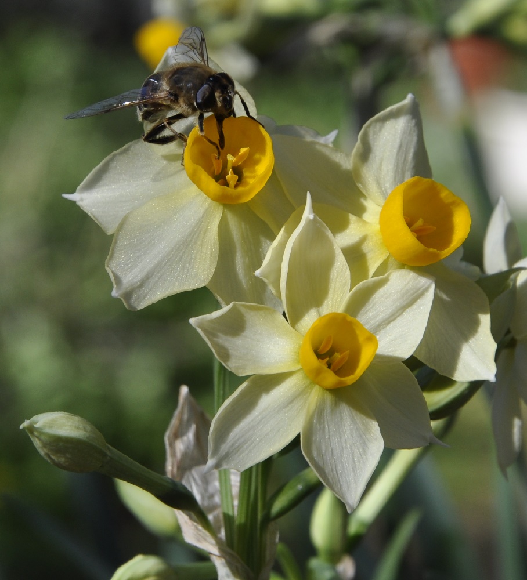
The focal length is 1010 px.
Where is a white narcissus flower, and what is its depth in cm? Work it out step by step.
Position in the image: (322, 366)
Endpoints: (304, 455), (329, 232)
Span in pixels = sqrt((329 - 304)^2 + (455 - 232)^2) = 224 px
True span: about 2.7 cm
Depth = focal length * true span / span in pixels = 1010 * 2.7 / 224 = 12.2 cm
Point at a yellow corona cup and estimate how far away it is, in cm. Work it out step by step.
Position in the image: (423, 222)
Endpoints: (381, 231), (468, 211)
Span in pixels = sqrt((468 - 381)^2 + (231 - 211)^2) = 89 px
True span: about 1.1 cm
Depth = focal length * true span / span in pixels = 1010 * 1.1 / 89 = 12.5 cm
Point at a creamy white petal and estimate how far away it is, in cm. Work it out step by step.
Position in the image: (313, 273)
Endpoints: (304, 333), (308, 195)
Span in pixels = sqrt((308 - 304)^2 + (333 - 195)^2) = 138 px
True span: about 1.7 cm
Depth = focal length * true span / span in pixels = 1010 * 1.7 / 138 = 12.4 cm
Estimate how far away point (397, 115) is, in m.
0.129
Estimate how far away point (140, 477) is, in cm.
12.1
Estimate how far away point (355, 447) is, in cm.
11.8
